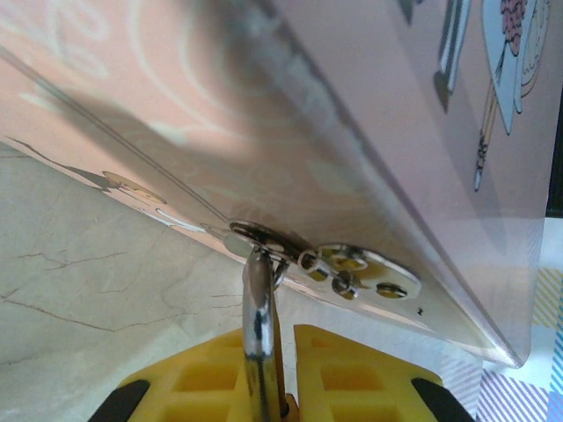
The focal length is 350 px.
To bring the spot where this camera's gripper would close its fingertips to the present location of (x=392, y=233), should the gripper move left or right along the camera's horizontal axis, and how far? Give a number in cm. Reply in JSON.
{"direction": "right", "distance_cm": 1.8}

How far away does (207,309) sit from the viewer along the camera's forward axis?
0.420ft

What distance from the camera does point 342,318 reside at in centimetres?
20.0

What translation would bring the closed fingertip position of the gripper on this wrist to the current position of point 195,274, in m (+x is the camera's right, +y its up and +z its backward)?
(-0.030, 0.013, -0.030)

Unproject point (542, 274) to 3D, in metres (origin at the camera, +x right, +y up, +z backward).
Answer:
(0.409, -0.096, -0.525)

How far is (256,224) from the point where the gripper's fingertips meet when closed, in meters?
0.04

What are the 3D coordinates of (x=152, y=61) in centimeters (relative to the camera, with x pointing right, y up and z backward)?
(-1.3, 1.6, -3.5)

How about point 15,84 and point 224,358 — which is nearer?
point 15,84

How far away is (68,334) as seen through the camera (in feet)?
0.31

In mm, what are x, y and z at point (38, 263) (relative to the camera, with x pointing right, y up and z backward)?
(-61, -13, -87)

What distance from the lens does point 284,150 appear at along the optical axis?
4.3 centimetres

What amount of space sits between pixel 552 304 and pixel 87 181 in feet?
2.11

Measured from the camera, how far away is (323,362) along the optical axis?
69 millimetres

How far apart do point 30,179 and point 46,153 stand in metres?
0.01

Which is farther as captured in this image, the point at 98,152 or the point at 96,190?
the point at 96,190

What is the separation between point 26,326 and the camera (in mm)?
87

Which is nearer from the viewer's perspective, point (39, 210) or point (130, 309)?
point (39, 210)

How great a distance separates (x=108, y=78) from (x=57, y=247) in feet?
0.22

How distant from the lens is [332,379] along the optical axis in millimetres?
69

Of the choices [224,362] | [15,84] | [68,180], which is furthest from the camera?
[68,180]

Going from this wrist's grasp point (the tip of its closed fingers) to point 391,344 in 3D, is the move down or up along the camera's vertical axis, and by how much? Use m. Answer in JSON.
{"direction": "down", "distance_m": 0.063}

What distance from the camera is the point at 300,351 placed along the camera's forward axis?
0.240 ft

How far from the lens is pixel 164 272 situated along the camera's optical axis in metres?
0.11

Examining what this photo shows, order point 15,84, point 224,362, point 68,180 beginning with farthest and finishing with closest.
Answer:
point 68,180
point 224,362
point 15,84

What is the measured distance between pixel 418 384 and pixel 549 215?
471 millimetres

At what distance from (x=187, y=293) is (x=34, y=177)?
60 millimetres

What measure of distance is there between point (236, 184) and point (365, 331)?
0.647 feet
